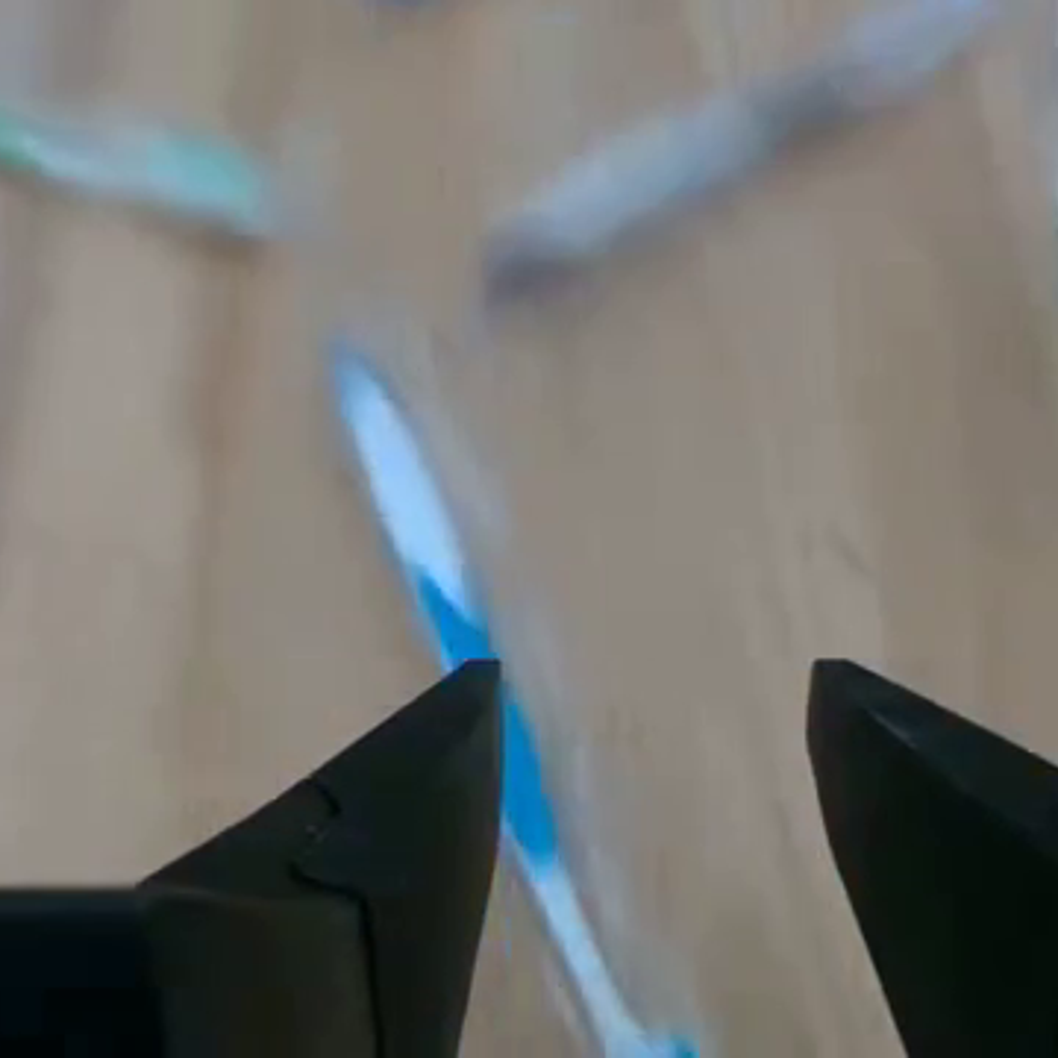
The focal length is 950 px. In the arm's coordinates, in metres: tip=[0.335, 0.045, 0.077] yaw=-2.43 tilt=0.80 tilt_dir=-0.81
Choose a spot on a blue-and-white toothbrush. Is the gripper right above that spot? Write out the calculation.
Blue-and-white toothbrush: pixel (404, 495)
Spot straight below the gripper: (639, 807)
Offset right in the image ≈ -0.048 m
Offset up in the image ≈ 0.065 m
Image right, in the arm's axes = (cos(yaw), sin(yaw)) = (cos(-2.43), sin(-2.43)) = (-0.757, -0.653)
Image up, in the arm's axes = (-sin(yaw), cos(yaw)) = (0.653, -0.757)
Move = offset right × image right + offset up × image up = -0.048 × (-0.757, -0.653) + 0.065 × (0.653, -0.757) = (0.079, -0.018) m
Target = tip + move = (0.335, 0.045) + (0.079, -0.018) = (0.414, 0.027) m
Length of the move = √(0.079² + (-0.018)²) = 0.081 m
Lined up (within 0.02 m)? 0.081 ≥ 0.02, so no
